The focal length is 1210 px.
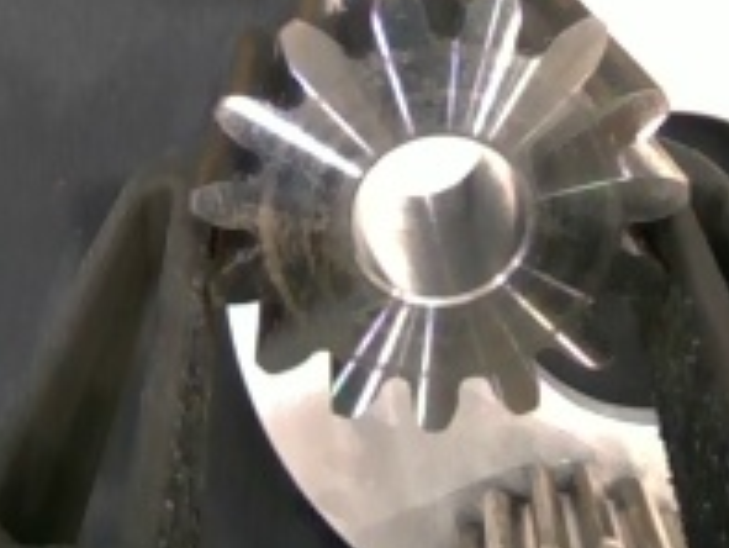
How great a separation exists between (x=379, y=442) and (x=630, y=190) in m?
0.10

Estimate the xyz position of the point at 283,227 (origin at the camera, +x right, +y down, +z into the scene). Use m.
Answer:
(-0.007, -0.004, 0.106)

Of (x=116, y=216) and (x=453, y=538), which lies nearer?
(x=116, y=216)

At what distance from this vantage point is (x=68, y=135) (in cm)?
19.3

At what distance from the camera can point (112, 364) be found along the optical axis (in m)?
0.09

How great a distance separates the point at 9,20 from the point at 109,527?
0.12 m

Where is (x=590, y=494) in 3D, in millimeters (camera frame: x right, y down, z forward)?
(35, 34, 190)

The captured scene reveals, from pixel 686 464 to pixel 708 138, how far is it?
0.09 m

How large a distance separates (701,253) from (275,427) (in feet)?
0.36

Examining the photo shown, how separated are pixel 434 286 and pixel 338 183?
1.3cm

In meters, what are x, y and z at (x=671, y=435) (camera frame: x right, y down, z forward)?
(0.027, 0.014, 0.106)

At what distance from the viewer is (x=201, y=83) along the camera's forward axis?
0.622 ft

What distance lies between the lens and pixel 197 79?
189 millimetres

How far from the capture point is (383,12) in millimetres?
101

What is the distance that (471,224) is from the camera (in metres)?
0.10

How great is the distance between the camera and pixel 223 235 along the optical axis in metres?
0.11

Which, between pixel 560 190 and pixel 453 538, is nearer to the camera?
pixel 560 190

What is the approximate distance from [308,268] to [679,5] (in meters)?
0.09

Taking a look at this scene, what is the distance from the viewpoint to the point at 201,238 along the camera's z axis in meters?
0.10

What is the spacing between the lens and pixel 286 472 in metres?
0.21
